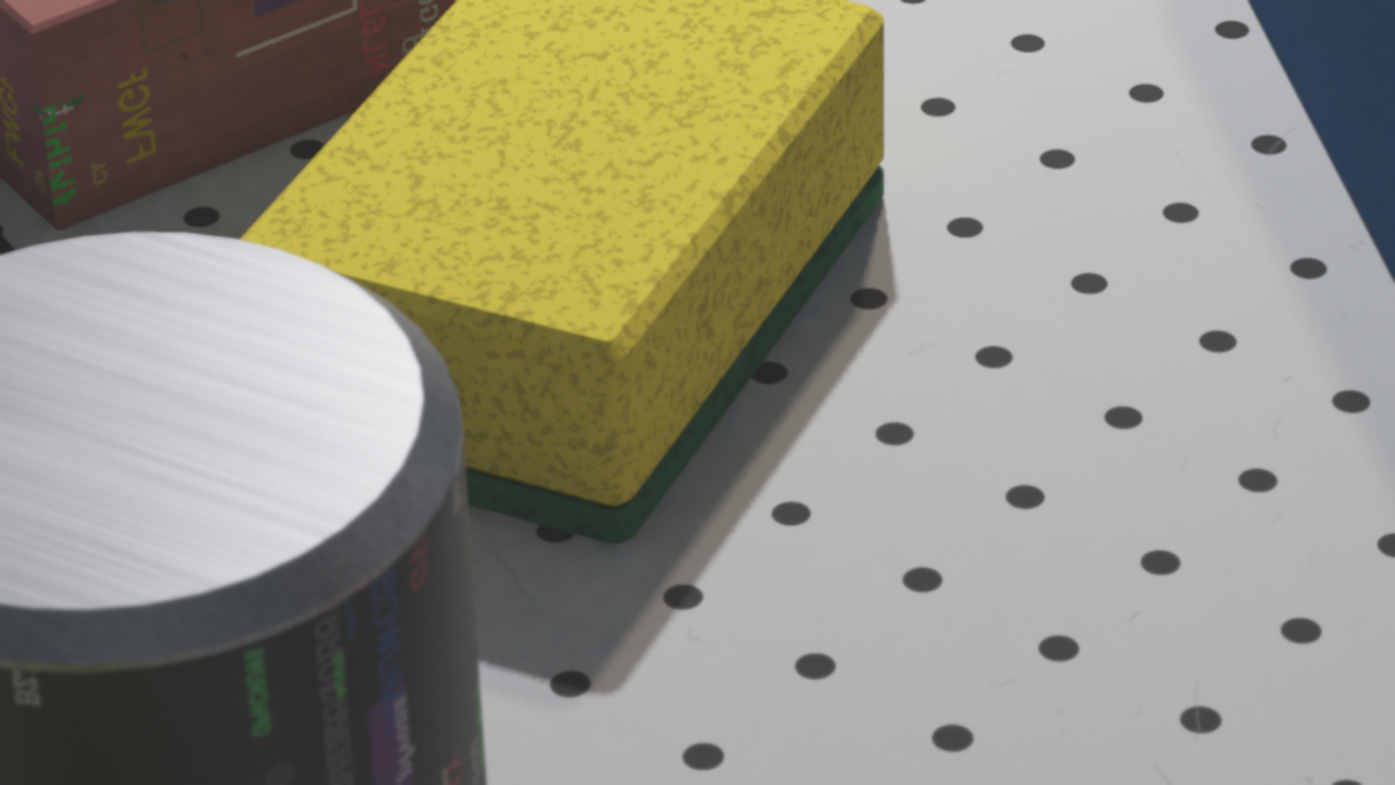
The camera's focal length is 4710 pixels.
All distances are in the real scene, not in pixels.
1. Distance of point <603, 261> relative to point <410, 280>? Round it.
1 inch
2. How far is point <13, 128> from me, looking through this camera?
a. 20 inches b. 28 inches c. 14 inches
b. 28 inches
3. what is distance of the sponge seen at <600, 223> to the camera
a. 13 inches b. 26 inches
b. 26 inches
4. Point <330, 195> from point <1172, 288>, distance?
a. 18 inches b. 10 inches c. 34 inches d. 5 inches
d. 5 inches
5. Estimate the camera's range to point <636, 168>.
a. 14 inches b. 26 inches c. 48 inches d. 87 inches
b. 26 inches
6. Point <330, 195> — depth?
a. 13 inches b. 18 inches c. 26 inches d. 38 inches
c. 26 inches
